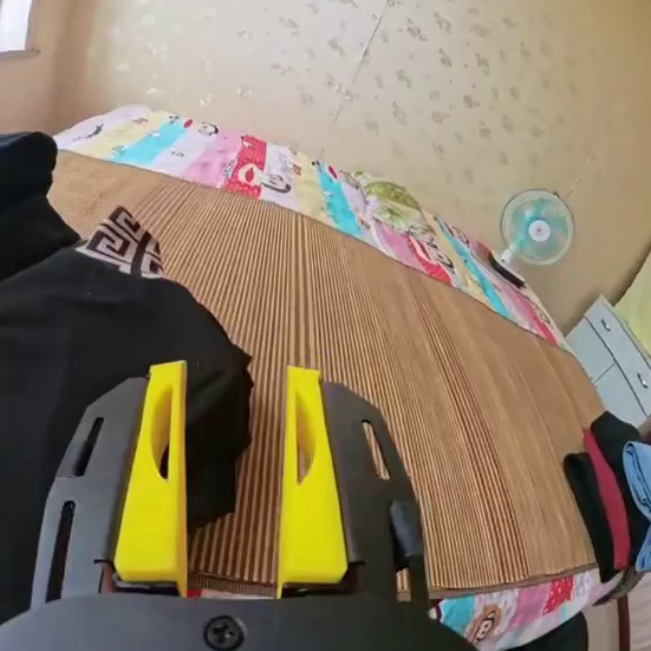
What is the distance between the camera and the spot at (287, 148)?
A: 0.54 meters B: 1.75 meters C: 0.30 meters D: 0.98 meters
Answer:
B
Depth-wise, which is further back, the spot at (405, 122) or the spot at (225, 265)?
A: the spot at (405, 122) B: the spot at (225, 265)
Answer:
A
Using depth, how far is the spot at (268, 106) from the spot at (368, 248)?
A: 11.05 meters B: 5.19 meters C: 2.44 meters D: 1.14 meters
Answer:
D
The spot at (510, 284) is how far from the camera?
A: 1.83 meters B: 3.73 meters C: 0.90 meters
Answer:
A
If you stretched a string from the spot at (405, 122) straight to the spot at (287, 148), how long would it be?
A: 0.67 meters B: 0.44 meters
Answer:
A
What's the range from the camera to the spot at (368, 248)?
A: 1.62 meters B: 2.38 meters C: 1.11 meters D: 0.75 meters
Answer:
C
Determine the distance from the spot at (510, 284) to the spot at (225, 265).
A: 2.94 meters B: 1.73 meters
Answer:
B
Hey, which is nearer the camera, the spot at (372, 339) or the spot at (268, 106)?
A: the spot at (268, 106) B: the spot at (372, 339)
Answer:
B
